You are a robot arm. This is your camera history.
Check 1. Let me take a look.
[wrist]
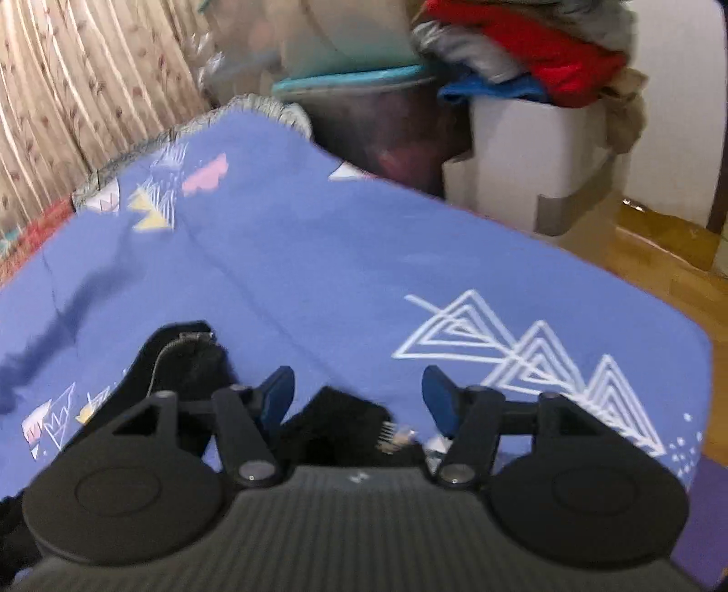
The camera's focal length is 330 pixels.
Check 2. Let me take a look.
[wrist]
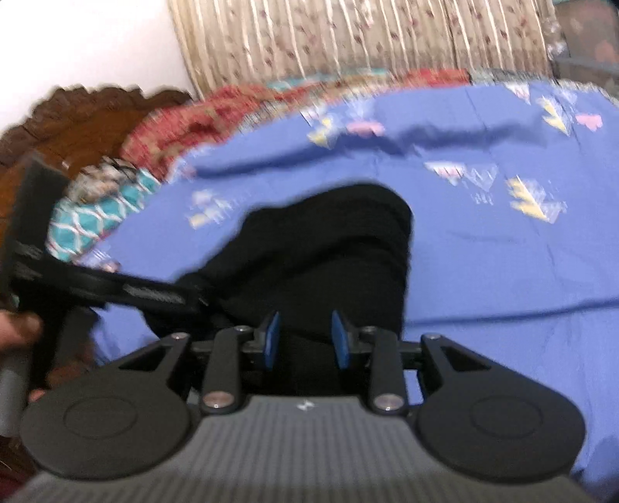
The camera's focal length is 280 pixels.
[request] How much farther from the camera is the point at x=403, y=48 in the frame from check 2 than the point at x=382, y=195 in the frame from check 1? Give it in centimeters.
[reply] 70.9 cm
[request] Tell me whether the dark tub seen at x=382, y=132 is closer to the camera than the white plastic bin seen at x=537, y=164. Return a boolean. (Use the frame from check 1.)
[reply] false
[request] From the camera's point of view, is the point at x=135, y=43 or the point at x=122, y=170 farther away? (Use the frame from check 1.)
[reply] the point at x=135, y=43
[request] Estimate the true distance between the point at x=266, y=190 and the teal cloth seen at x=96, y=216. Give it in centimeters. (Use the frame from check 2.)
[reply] 57.4 cm
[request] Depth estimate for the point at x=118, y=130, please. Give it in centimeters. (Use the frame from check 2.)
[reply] 107.0 cm
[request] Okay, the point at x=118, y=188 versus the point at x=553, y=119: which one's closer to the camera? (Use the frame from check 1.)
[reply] the point at x=553, y=119
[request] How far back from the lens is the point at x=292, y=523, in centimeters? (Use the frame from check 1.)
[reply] 4.3 cm
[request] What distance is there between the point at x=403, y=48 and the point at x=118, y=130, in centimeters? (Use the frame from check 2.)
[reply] 139.4 cm
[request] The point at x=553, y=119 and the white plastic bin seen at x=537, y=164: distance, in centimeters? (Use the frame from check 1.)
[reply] 5.9 cm
